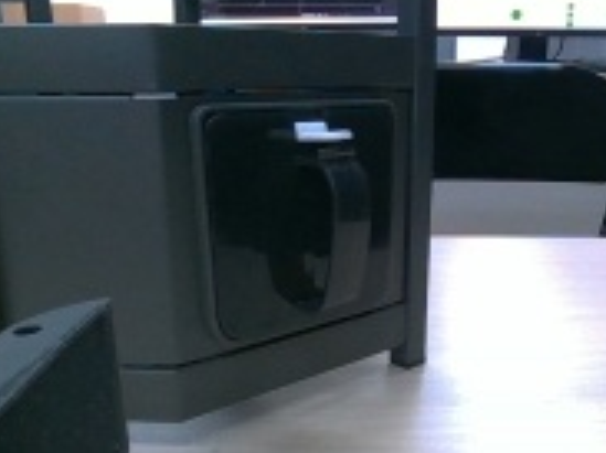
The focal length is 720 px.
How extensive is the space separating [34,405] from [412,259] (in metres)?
0.200

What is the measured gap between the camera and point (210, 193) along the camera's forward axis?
0.688 ft

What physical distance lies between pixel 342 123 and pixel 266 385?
0.289ft

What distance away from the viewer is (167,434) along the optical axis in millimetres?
241

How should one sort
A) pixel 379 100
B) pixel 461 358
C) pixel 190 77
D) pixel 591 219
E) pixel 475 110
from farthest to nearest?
1. pixel 591 219
2. pixel 475 110
3. pixel 461 358
4. pixel 379 100
5. pixel 190 77

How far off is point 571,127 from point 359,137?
883 mm

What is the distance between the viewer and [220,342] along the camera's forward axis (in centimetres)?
22.0

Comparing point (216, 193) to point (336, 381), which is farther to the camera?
point (336, 381)

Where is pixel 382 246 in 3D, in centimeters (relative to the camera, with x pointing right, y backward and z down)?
(2.9, -25.5, 0.7)

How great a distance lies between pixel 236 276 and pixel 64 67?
73 millimetres

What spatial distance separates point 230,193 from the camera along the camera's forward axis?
21.4cm

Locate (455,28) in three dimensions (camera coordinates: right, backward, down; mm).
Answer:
(393, -1849, -506)

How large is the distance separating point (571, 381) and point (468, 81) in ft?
2.753

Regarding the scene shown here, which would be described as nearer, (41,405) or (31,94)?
(41,405)

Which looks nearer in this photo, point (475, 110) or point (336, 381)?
point (336, 381)

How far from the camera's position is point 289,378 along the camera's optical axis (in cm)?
24.1

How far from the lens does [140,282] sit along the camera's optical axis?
21.1cm

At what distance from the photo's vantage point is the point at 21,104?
211 mm

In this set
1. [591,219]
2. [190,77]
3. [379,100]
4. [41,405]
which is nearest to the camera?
[41,405]

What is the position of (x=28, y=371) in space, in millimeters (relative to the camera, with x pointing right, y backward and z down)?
(-29, -79, 16)

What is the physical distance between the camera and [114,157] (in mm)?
207

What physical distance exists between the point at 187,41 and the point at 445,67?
904 millimetres

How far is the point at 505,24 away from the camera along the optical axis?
1.815m
